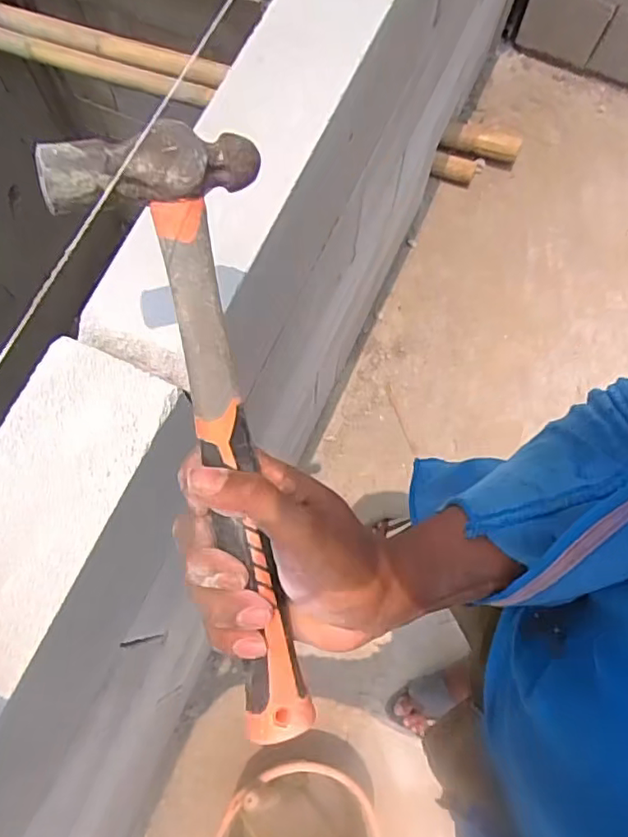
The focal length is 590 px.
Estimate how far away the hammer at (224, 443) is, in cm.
30.2
